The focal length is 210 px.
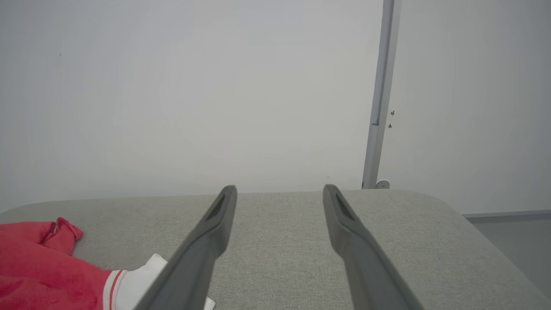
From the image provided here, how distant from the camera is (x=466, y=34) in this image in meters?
0.538

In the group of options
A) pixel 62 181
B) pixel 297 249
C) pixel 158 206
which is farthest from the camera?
pixel 62 181

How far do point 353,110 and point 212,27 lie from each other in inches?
15.56

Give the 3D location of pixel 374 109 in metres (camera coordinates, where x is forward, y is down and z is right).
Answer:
(0.614, -0.131, 0.292)

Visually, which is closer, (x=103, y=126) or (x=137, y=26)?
(x=137, y=26)

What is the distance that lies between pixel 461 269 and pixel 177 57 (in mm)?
665

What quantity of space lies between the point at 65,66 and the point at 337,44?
2.215 feet

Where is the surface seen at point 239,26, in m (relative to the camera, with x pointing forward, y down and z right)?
(0.482, -0.292, -0.079)

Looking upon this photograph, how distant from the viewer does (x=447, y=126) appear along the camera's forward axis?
635mm

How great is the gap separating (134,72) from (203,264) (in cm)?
60.5

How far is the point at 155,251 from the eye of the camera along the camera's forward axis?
33.7 cm

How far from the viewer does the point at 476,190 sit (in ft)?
2.370

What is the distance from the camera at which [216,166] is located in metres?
0.624

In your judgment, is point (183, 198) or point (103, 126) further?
point (103, 126)

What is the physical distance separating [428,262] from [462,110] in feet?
1.810

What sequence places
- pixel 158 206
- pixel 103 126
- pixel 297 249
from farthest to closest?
pixel 103 126 > pixel 158 206 > pixel 297 249

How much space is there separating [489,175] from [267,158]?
76.2 cm

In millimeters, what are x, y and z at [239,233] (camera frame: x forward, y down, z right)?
(364, 135, -59)

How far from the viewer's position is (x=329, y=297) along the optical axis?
0.259 meters

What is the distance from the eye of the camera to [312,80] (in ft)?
1.722

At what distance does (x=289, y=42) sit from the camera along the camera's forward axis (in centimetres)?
49.3

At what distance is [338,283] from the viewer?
0.898 feet

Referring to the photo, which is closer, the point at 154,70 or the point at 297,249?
the point at 297,249
